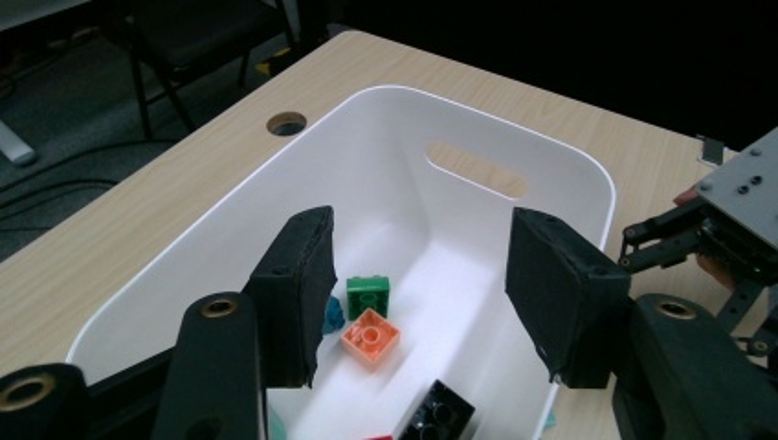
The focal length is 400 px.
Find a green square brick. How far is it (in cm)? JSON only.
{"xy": [367, 296], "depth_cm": 30.2}
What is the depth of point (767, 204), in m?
0.204
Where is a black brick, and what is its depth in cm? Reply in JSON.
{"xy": [439, 415], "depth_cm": 25.9}
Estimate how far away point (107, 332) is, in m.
0.178
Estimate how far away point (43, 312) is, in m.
0.332
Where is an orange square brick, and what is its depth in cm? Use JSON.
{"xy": [369, 336], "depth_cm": 29.8}
